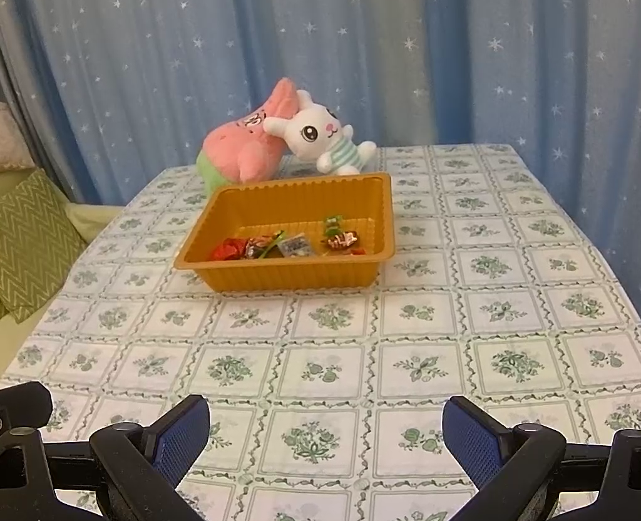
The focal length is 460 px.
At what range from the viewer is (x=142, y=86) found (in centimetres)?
122.9

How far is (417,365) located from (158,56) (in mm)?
1100

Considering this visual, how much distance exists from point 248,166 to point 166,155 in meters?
0.70

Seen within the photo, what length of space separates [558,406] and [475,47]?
2.616 ft

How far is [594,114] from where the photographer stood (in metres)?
0.87

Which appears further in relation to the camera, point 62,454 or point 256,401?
point 256,401

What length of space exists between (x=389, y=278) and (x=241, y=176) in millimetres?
315

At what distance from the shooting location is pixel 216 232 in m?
0.68

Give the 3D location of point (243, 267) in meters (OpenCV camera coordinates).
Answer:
(-0.095, 0.008, 0.573)

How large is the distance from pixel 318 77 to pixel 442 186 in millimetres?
451

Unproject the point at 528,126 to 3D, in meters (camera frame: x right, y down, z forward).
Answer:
(0.457, -0.302, 0.938)

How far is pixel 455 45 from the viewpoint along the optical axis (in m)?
0.92

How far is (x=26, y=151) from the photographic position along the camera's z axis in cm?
137.3

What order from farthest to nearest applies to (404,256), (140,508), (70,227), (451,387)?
(70,227) → (404,256) → (451,387) → (140,508)

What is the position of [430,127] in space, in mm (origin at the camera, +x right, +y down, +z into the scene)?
(232, -285, 952)

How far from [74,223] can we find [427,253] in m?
1.28

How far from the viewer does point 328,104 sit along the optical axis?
1082 mm

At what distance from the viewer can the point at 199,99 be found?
118.6 centimetres

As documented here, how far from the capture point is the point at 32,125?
141.1 cm

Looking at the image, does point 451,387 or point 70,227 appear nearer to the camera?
point 451,387

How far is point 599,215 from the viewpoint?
3.228ft

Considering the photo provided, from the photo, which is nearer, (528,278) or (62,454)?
(62,454)

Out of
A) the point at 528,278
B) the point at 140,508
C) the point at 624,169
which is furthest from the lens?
the point at 624,169
